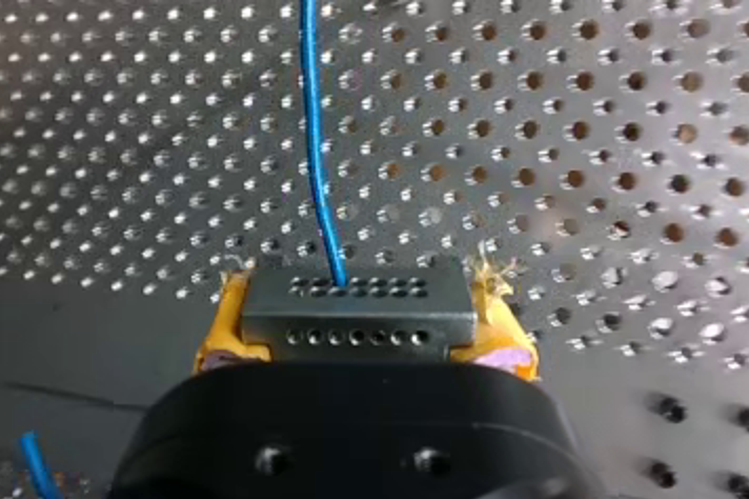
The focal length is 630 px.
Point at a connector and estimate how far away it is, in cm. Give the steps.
Location: (352, 321)
Endpoints: (239, 322), (472, 306)
Size in the image = √((472 − 239)² + (322 − 306)²) = 234 px
Real size ≈ 4.3 cm
Depth = focal length × real size / size in the image = 630 × 4.3 / 234 = 11.6 cm
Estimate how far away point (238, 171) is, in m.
0.314
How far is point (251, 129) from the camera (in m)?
0.308
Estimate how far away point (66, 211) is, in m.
0.348
